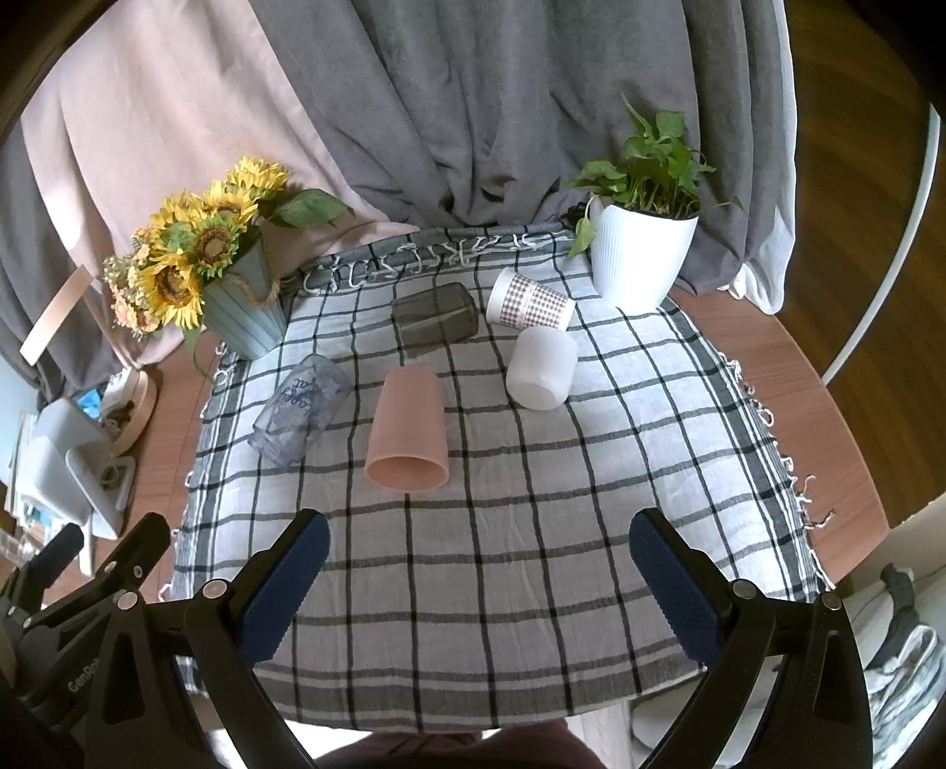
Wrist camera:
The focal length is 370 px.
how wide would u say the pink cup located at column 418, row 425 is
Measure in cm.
Close to 6.6 cm.

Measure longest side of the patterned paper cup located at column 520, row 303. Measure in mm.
Roughly 95 mm.

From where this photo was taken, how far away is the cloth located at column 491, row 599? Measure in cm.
The depth is 27.6 cm.

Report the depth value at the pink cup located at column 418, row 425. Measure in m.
0.307 m.

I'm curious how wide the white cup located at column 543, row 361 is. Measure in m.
Maybe 0.063 m.

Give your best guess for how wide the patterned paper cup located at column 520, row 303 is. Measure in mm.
Maybe 58 mm.

